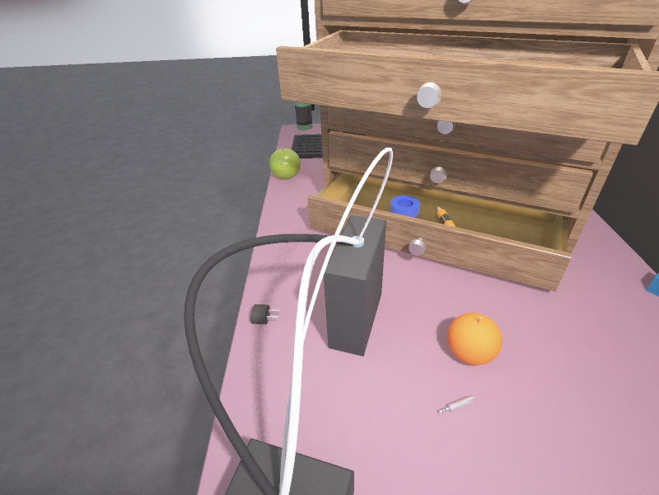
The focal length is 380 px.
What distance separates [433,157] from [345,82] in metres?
0.231

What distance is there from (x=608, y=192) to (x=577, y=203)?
1.174ft

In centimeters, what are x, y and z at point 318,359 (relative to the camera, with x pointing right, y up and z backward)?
(-1.5, -15.6, -53.4)

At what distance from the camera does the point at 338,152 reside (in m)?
0.735

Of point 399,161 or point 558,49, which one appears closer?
point 558,49

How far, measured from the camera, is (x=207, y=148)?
105.58 inches

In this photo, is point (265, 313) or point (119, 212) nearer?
point (265, 313)

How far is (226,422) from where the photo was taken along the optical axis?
351 mm

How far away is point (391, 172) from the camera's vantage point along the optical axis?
70.8cm

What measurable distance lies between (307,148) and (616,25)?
2.306 ft

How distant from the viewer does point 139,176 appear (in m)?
2.393

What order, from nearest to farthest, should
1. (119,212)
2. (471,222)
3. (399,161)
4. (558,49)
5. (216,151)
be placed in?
(558,49) < (399,161) < (471,222) < (119,212) < (216,151)

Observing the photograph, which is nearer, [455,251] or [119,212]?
[455,251]

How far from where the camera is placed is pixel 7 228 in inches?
78.37

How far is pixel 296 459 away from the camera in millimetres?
376

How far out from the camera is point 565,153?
0.562 meters

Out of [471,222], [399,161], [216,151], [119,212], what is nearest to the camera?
[399,161]

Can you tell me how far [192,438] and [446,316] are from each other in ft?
2.939

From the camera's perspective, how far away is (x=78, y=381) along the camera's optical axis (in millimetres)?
1268

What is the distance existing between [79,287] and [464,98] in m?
1.726

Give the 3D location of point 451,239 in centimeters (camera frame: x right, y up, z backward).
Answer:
(19.9, 1.3, -62.3)

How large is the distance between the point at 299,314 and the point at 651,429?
439mm

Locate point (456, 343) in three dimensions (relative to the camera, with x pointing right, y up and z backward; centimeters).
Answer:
(16.4, -12.4, -49.4)
